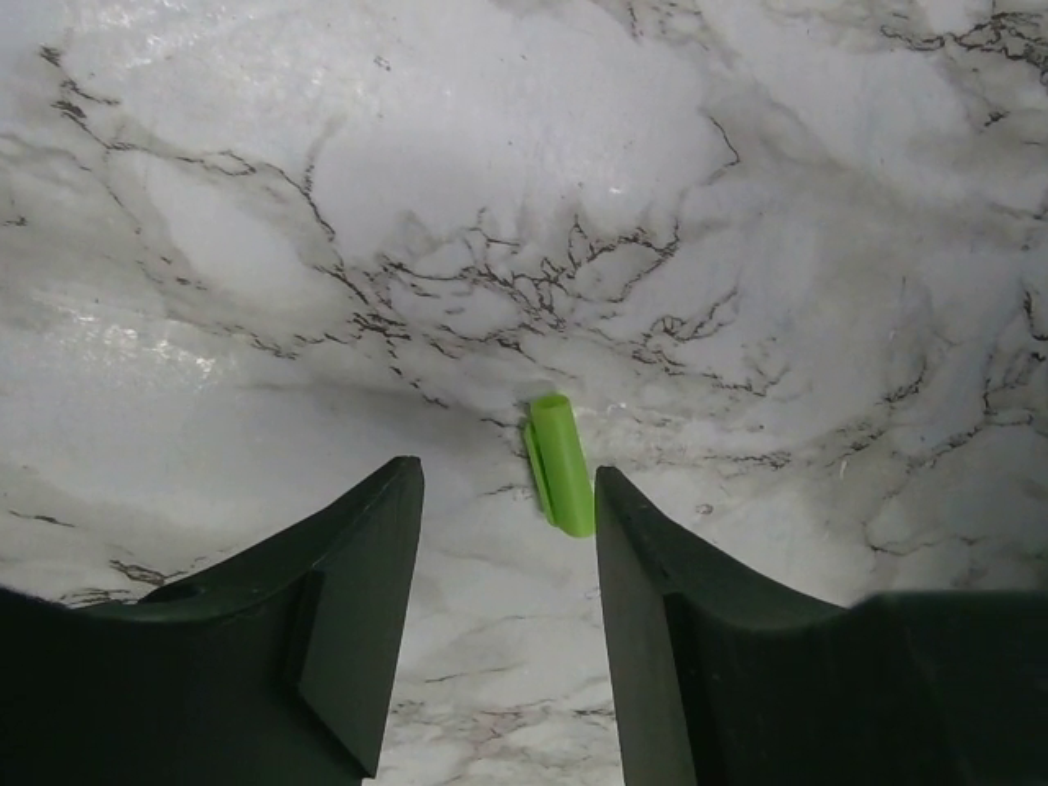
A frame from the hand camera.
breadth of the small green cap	1.5 centimetres
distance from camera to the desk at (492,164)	15.6 centimetres
